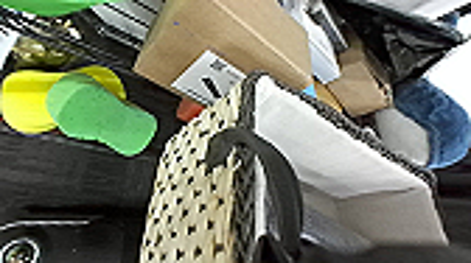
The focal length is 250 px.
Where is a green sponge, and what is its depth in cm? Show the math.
Location: (93, 116)
Opposite edges: (51, 88), (143, 147)
Apparent span = √((143 − 51)² + (147 − 88)²) = 109 px
Physical span ≈ 22.4 cm
Distance = focal length × physical span / apparent span = 250 × 22.4 / 109 = 51.4 cm
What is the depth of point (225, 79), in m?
0.300
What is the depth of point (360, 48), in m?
0.484
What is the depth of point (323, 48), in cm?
45.6
